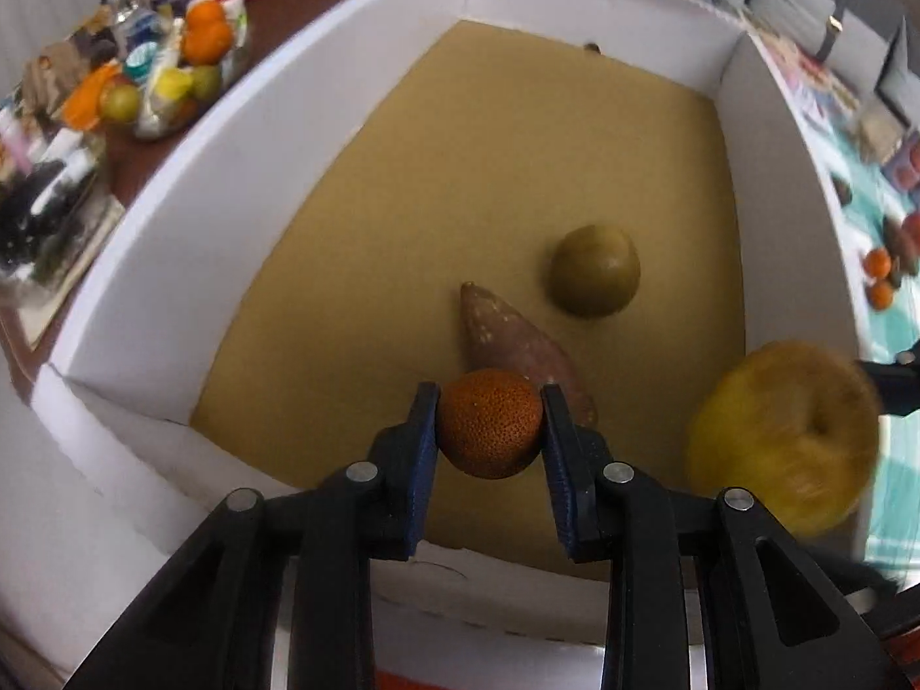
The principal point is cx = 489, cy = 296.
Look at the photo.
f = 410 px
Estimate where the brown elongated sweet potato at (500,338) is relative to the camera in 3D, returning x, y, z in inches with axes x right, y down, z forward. (0.2, 0.8, 6.7)
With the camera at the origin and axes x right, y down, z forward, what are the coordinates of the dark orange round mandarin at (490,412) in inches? (0.0, 1.3, 4.3)
